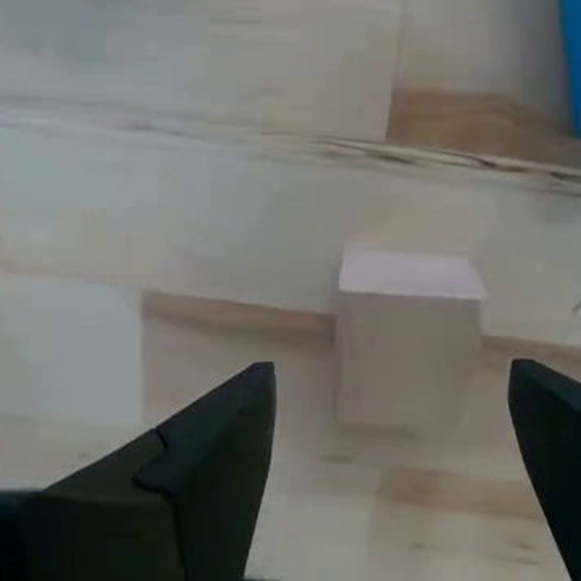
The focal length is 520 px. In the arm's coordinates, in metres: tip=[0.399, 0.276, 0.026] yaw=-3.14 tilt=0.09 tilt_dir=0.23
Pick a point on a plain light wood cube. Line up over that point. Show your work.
Plain light wood cube: at (409, 338)
Spot straight below the gripper: (397, 334)
Offset right in the image ≈ 0.003 m
Offset up in the image ≈ -0.001 m
Image right, in the arm's axes = (cos(yaw), sin(yaw)) = (cos(-3.14), sin(-3.14)) = (-1.000, -0.002)
Image up, in the arm's axes = (-sin(yaw), cos(yaw)) = (0.002, -1.000)
Move = offset right × image right + offset up × image up = 0.003 × (-1.000, -0.002) + (-0.001) × (0.002, -1.000) = (-0.003, 0.001) m
Goal = tip + move = (0.399, 0.276) + (-0.003, 0.001) = (0.396, 0.277) m
Length of the move = √((-0.003)² + 0.001²) = 0.003 m
Lined up to begin with (within 0.02 m)? 0.003 < 0.02, so yes
